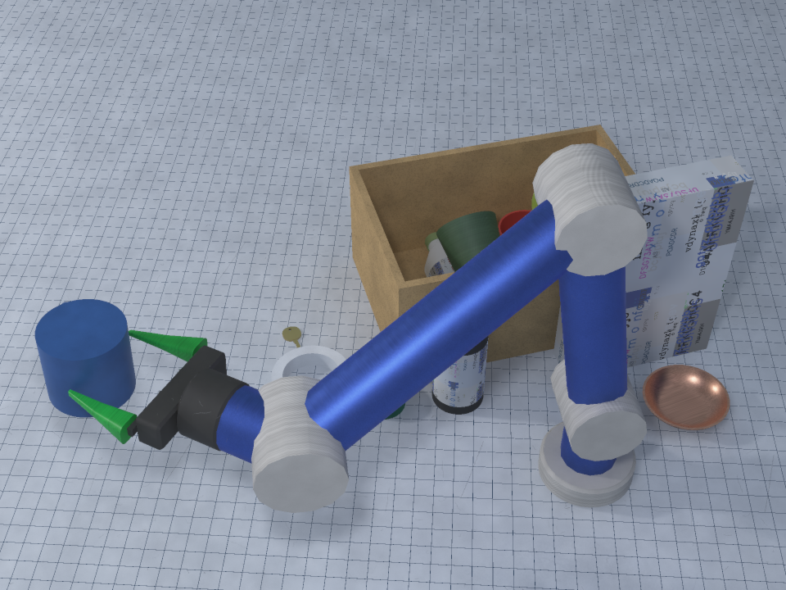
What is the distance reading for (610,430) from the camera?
123.7 cm

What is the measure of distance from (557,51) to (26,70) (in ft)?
3.263

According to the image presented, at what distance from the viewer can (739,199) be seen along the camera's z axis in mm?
1328

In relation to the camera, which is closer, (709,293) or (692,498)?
(692,498)

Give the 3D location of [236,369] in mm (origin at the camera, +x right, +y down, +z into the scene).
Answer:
(-213, 102, 1489)

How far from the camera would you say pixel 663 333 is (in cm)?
146.3

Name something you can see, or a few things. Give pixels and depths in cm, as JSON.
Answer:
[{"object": "key", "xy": [292, 335], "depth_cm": 153.2}]

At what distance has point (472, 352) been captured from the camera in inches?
53.27

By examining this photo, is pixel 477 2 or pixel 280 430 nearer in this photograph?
pixel 280 430

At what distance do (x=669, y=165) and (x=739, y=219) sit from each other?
1.580 ft

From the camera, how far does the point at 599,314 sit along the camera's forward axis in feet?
3.686

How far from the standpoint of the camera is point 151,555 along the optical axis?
1.278 m

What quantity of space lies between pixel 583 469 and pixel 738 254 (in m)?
0.529

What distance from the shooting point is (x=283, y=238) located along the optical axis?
1686mm

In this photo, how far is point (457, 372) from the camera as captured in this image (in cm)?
137.5

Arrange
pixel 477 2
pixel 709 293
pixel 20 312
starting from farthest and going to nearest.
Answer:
pixel 477 2
pixel 20 312
pixel 709 293

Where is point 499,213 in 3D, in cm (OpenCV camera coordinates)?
(16.1, -12.4, 166.1)

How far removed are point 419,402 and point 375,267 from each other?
0.193 m
